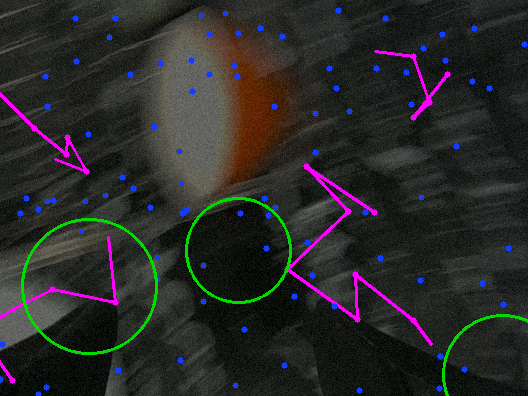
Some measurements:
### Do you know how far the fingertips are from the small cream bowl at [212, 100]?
My estimate: 0.15 metres.

